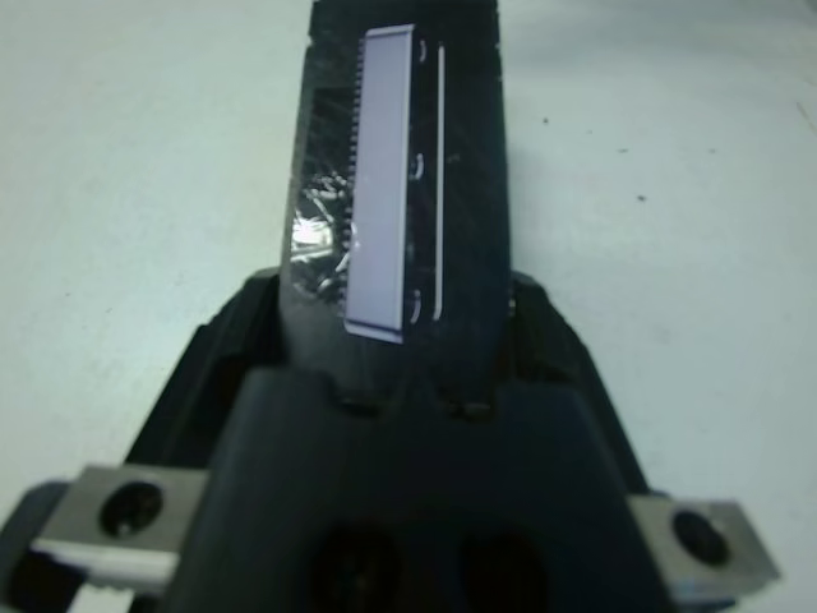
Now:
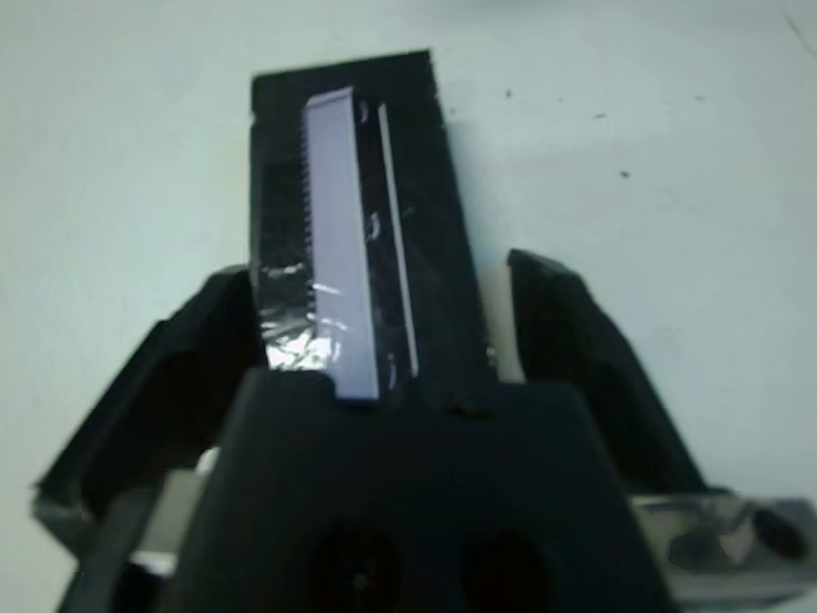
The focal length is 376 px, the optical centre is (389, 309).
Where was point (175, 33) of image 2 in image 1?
[260, 26]
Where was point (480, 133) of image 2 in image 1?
[516, 145]
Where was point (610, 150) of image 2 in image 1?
[631, 177]
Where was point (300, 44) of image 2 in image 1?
hidden
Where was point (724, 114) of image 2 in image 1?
[734, 166]
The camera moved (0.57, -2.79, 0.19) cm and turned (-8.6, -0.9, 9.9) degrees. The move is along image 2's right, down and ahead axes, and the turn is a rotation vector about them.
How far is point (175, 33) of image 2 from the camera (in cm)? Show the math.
Match in image 1: (260, 26)
Lens distortion: small
With the camera's turn undone = (260, 26) rotated by (8.6, 0.9, -9.9) degrees = (192, -40)
Shift in y = -40 - 33 = -73 px
Pixels from centre = -40 - 309 = -349 px
Depth = (focal length * move down - pixels from centre * move ahead) / shift = (376 * (-2.79) - (-349) * 0.19) / (-73) = (-1049.04 - (-66.31)) / (-73) = -982.73 / (-73) = 13.5 cm
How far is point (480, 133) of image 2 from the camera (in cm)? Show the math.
Match in image 1: (516, 145)
Lens distortion: small
With the camera's turn undone = (516, 145) rotated by (8.6, 0.9, -9.9) degrees = (496, 49)
Shift in y = 49 - 133 = -84 px
Pixels from centre = 49 - 309 = -260 px
Depth = (focal length * move down - pixels from centre * move ahead) / shift = (376 * (-2.79) - (-260) * 0.19) / (-84) = (-1049.04 - (-49.4)) / (-84) = -999.64 / (-84) = 11.9 cm
